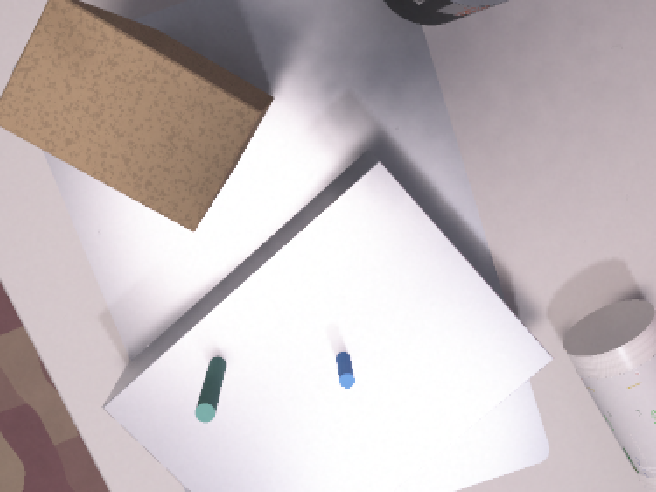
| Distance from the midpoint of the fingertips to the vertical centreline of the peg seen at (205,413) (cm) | 8 |
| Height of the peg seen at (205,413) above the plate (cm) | 6 |
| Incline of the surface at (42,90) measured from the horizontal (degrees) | 0 |
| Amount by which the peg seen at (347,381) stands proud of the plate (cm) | 3 |
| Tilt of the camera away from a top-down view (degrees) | 12 |
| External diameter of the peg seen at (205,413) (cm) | 1 |
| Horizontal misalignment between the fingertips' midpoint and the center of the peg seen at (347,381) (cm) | 6 |
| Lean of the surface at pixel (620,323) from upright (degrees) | 0 |
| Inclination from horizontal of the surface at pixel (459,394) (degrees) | 0 |
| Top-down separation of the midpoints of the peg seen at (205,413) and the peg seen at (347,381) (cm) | 6 |
